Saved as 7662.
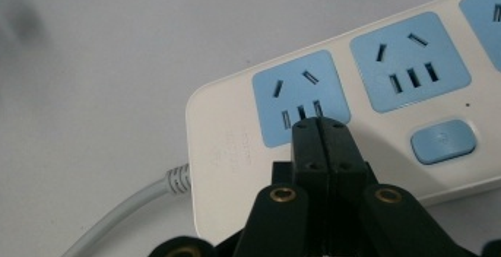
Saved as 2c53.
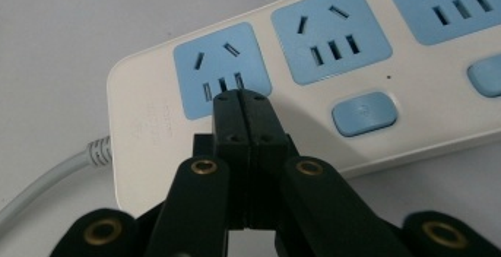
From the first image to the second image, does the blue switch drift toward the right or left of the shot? Left
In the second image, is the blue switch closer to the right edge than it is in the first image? No
